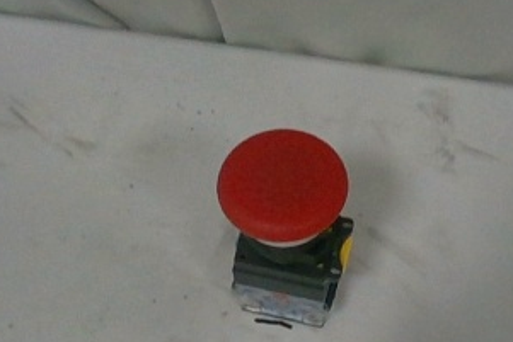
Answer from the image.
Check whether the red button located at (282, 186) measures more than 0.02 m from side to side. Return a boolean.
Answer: true
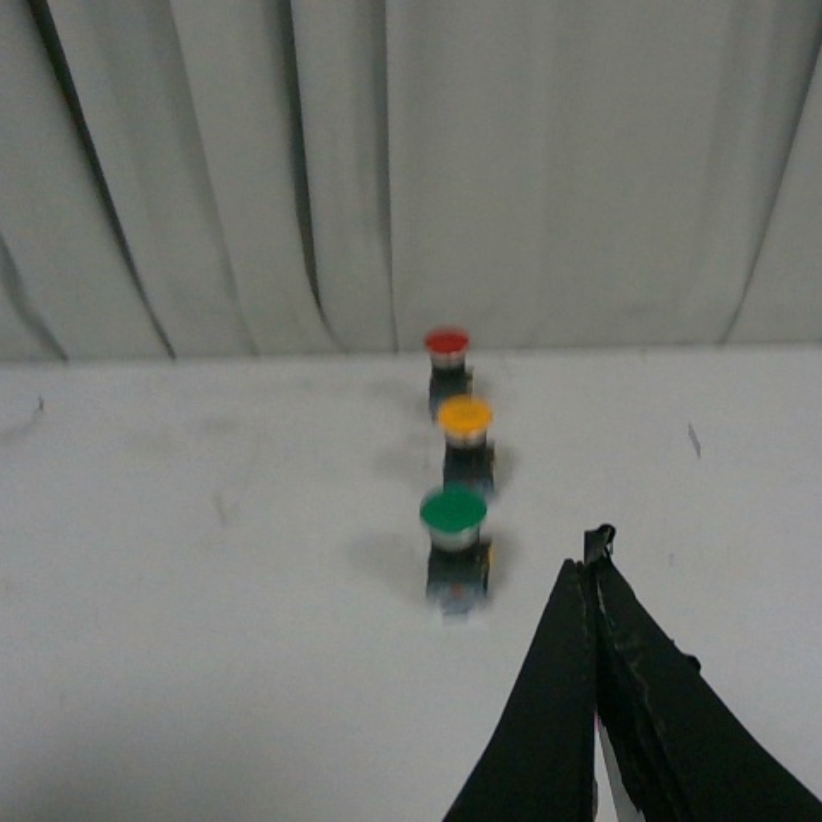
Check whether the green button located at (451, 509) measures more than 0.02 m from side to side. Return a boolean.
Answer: true
